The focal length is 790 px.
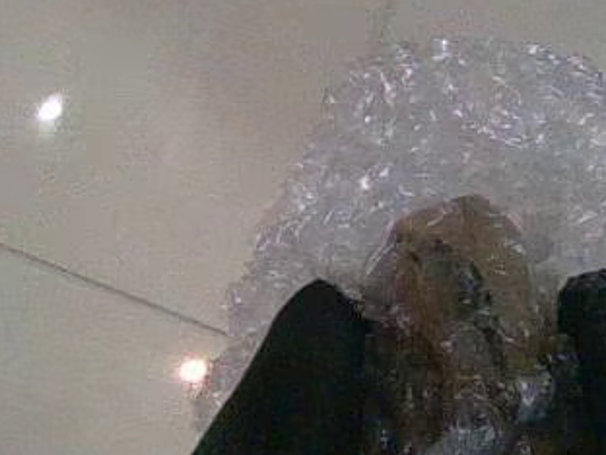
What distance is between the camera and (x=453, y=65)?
0.122 m

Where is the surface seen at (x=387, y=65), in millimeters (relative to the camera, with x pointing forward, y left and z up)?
(128, -14, 26)

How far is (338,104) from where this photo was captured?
5.09 inches

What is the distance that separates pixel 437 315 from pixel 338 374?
16 mm

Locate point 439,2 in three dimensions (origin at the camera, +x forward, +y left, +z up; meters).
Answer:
(0.664, -0.116, 0.189)

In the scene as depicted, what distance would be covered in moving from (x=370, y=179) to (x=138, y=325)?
0.673 m

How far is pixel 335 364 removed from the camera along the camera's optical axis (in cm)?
7.8

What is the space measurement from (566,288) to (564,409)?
0.043 feet

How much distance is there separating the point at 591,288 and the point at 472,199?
0.080 feet

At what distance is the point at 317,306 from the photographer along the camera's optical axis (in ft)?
0.287

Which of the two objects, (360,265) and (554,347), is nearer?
(554,347)

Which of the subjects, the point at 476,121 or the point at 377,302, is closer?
the point at 377,302

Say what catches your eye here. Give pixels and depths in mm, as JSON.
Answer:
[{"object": "crumpled bubble-wrap wad", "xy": [504, 209], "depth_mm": 108}]

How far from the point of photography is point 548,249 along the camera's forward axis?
0.351 feet

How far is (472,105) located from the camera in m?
0.119

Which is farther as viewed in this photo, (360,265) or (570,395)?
(360,265)

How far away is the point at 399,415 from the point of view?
8.4cm

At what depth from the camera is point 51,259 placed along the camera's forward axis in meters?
0.826
